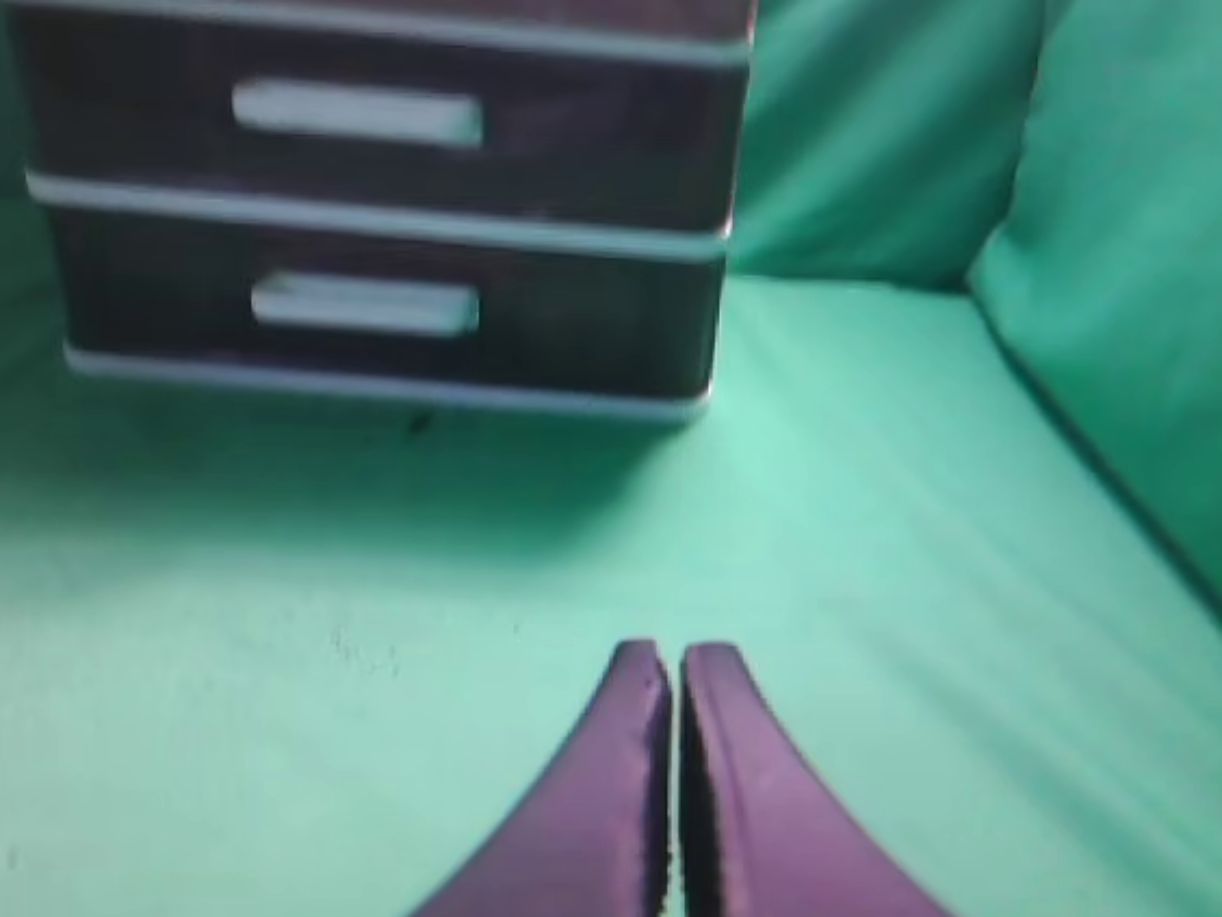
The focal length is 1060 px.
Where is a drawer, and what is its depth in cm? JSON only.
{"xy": [503, 133], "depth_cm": 47.5}
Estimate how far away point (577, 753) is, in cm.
8.9
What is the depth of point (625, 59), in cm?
45.8
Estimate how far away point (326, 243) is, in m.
0.507
